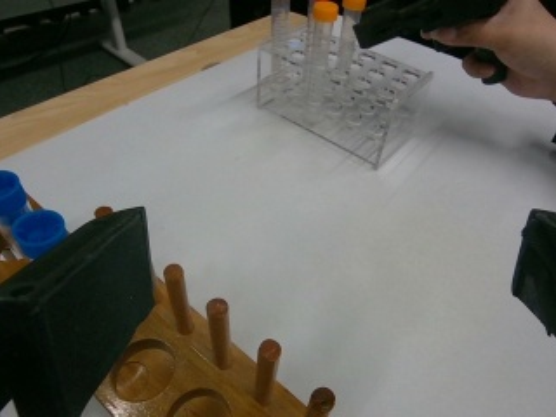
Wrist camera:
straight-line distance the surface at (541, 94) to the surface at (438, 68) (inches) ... 8.5
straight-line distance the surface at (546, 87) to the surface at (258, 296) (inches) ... 11.8
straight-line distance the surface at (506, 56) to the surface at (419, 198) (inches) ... 5.4
